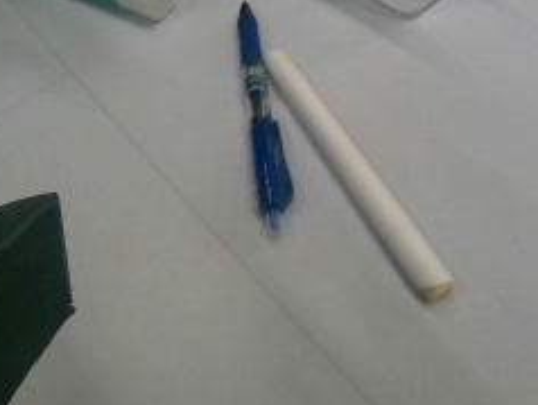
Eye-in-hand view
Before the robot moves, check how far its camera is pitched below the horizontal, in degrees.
60
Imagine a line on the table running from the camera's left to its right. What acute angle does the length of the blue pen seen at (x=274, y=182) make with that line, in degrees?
83
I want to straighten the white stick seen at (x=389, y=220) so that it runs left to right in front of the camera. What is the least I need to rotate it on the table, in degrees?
64
